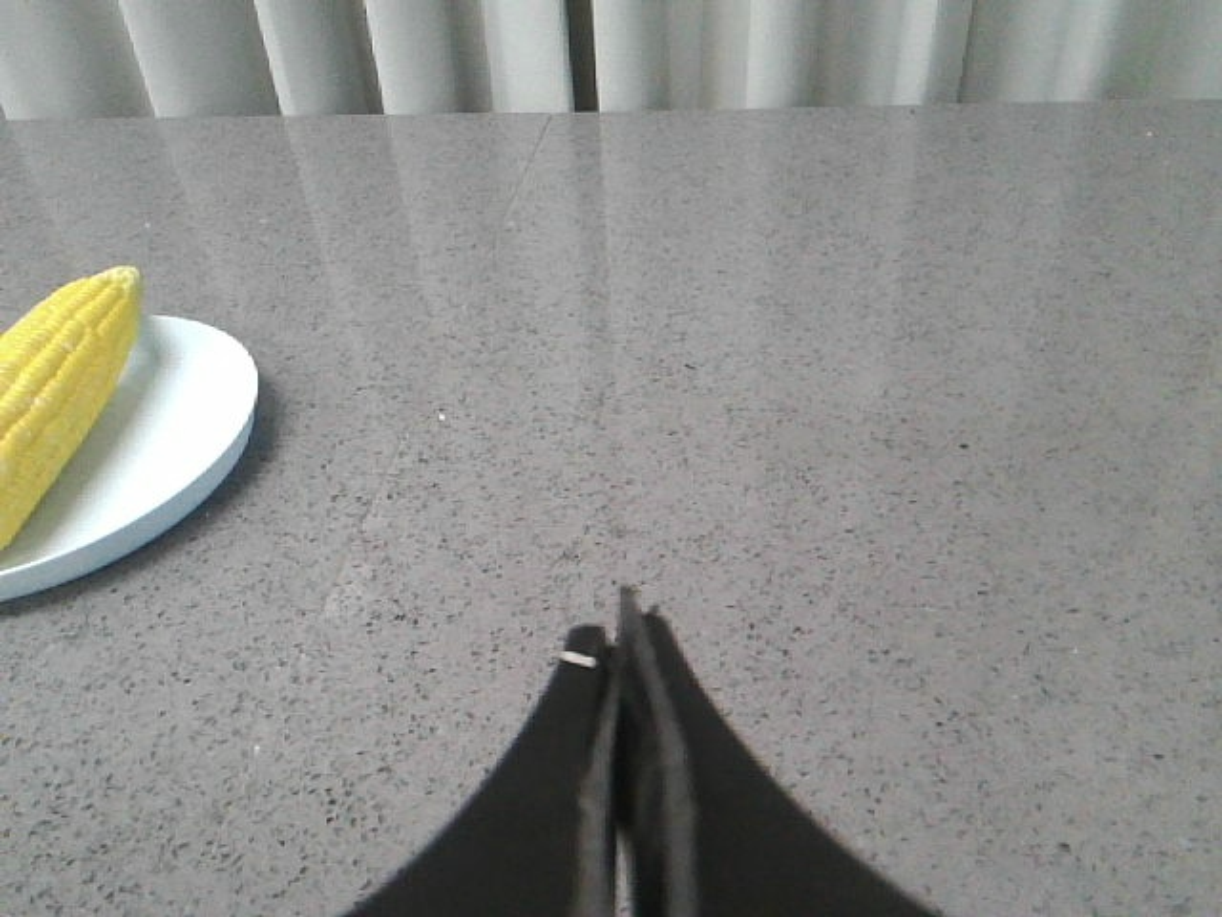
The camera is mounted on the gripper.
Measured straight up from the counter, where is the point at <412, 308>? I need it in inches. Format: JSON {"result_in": 0.0}
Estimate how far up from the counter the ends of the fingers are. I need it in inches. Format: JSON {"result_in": 5.9}
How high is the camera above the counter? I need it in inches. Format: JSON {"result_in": 9.7}
